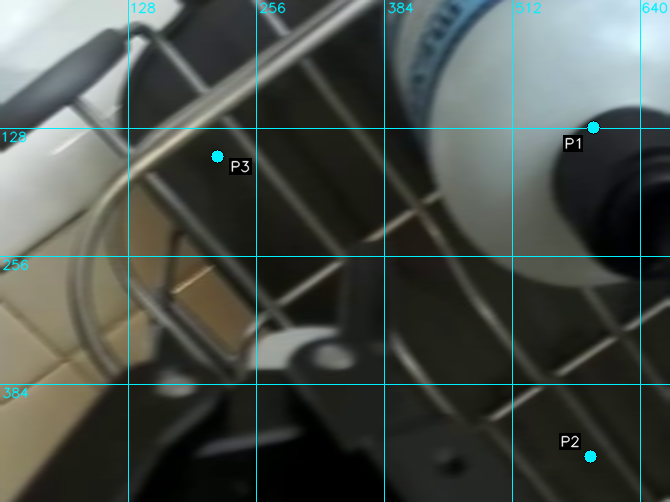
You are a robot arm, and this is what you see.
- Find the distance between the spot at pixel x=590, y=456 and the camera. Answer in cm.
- The depth of the spot at pixel x=590, y=456 is 39.2 cm.
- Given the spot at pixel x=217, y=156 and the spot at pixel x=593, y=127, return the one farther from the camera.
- Between the spot at pixel x=217, y=156 and the spot at pixel x=593, y=127, the more distant from the lens is the spot at pixel x=217, y=156.
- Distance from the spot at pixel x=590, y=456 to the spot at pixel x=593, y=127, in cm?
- From the spot at pixel x=593, y=127 to the spot at pixel x=590, y=456 it is 24.4 cm.
